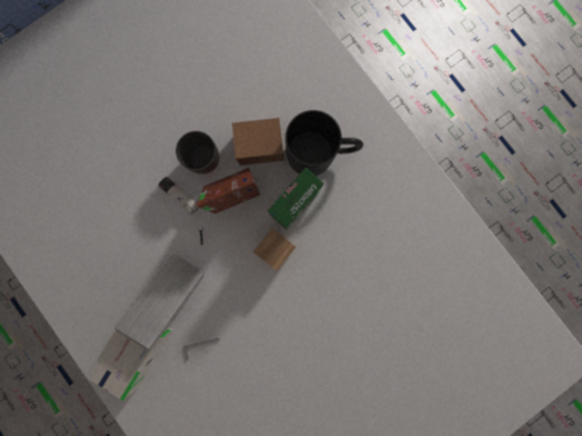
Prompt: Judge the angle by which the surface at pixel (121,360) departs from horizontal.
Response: 0 deg.

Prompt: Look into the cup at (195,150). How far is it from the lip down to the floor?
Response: 2.3 inches.

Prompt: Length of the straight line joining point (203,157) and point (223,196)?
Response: 5.7 inches.

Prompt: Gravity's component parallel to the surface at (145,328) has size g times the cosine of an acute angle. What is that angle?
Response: 62 deg.

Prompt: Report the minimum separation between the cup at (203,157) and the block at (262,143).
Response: 1.0 inches.

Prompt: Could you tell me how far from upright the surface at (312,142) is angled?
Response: 90 deg.

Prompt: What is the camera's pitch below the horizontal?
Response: 86 deg.

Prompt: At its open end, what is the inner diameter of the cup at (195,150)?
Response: 2.2 inches.

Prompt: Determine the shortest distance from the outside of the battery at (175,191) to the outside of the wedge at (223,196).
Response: 0.6 inches.

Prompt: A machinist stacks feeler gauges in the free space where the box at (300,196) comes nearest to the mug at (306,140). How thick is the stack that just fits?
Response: 0.3 inches.

